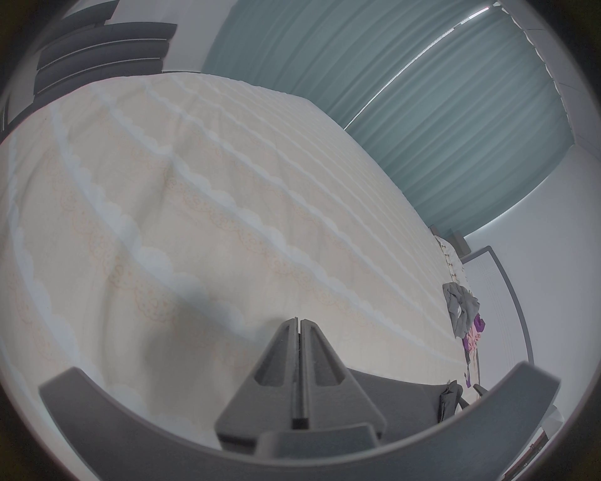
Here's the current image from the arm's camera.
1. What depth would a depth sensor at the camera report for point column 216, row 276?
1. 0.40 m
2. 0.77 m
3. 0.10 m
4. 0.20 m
3
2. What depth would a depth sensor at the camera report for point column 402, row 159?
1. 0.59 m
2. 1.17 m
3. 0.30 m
2
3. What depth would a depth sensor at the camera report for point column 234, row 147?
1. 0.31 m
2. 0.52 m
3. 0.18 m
3
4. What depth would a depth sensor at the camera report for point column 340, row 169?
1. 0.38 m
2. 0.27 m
1
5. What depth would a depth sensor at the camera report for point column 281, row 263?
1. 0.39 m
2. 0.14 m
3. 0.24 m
2
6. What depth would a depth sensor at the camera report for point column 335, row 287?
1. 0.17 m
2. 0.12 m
1
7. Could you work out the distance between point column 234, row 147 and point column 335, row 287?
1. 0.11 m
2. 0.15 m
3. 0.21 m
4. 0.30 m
3
